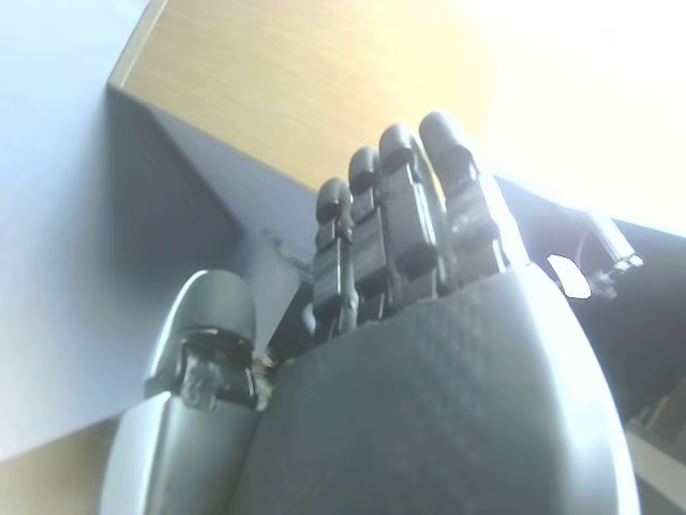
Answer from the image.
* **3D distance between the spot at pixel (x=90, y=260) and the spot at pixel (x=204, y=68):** 20.2 centimeters.
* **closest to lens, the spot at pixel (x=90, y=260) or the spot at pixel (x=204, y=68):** The spot at pixel (x=204, y=68).
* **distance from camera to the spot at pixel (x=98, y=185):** 28.6 centimeters.
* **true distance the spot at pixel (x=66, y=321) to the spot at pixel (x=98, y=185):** 13.8 centimeters.
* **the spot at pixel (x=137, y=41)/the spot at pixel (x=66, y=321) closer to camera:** The spot at pixel (x=137, y=41).
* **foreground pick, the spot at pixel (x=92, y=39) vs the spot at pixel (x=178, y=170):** The spot at pixel (x=92, y=39).
